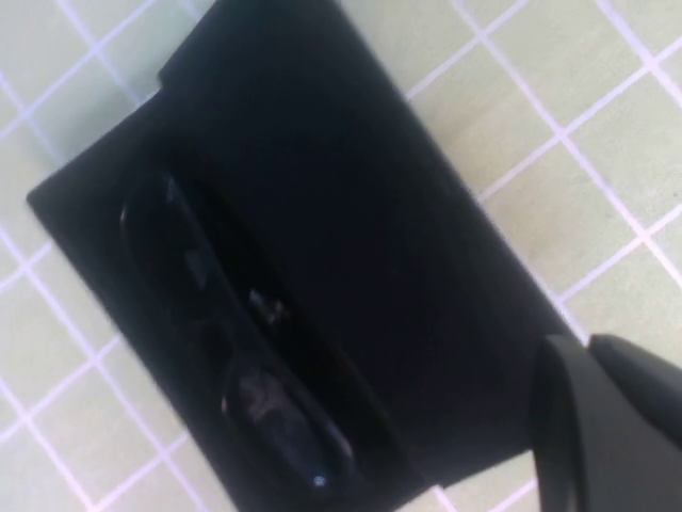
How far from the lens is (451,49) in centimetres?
25.8

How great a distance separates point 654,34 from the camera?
0.811ft

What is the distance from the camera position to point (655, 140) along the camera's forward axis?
0.25 m

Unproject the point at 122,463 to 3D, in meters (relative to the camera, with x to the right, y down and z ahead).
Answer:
(-0.088, 0.079, 0.264)

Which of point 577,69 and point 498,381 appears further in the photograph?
point 577,69

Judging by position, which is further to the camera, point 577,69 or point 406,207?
point 577,69

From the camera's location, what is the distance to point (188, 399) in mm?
231

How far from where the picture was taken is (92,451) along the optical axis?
0.872 feet

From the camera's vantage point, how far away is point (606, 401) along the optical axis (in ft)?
0.28

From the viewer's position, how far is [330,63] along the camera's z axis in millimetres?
200

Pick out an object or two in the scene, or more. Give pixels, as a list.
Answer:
- glasses (244, 362)

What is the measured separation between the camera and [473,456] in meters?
0.20

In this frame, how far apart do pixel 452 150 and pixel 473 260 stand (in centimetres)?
7.9

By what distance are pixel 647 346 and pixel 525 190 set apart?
0.07 metres

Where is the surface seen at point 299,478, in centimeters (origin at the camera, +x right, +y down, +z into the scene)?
(-1.4, 7.3, 22.7)

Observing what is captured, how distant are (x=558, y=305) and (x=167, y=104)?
0.17 meters

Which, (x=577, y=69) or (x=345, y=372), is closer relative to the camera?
(x=345, y=372)

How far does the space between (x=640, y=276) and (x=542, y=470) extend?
16.3cm
